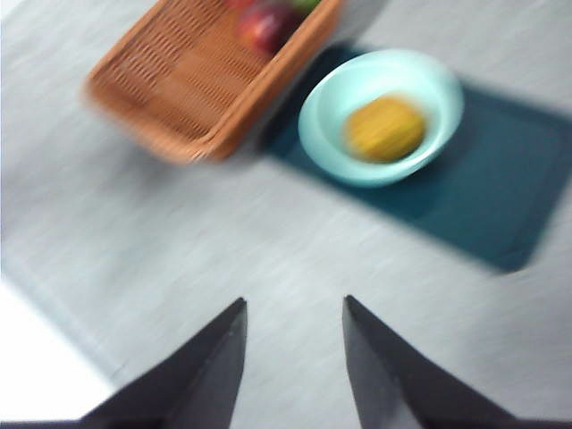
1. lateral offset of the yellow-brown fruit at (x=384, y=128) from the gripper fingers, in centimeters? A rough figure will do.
8cm right
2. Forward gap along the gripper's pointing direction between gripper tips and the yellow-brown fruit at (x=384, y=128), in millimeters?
~247mm
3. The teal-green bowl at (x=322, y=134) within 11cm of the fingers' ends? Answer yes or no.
no
